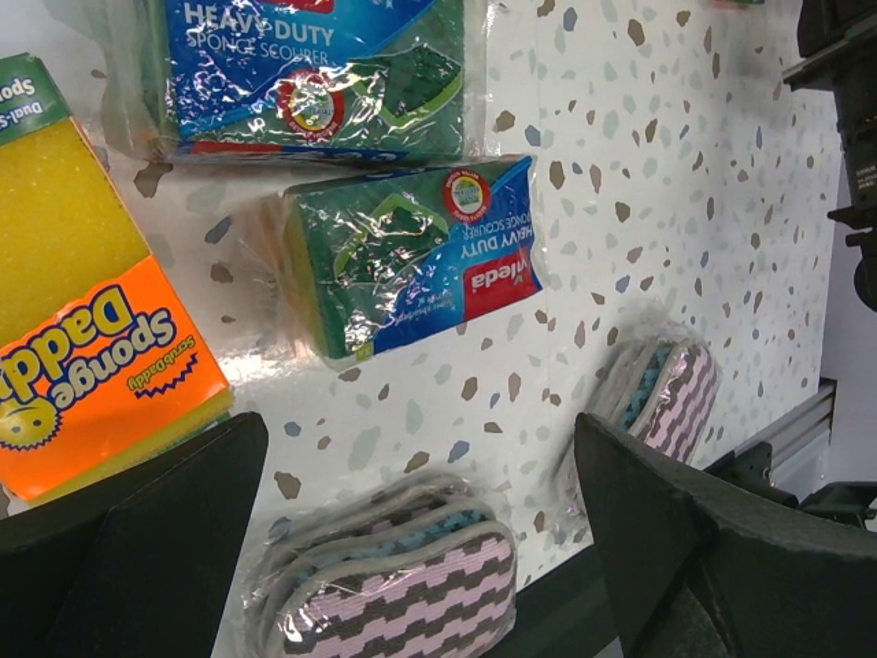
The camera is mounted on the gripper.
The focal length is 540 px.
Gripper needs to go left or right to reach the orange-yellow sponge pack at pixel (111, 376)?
left
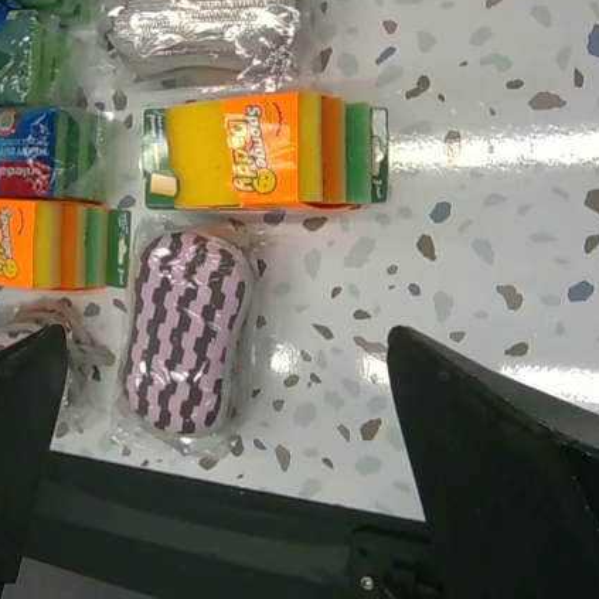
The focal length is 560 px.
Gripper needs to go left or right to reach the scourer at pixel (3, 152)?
left
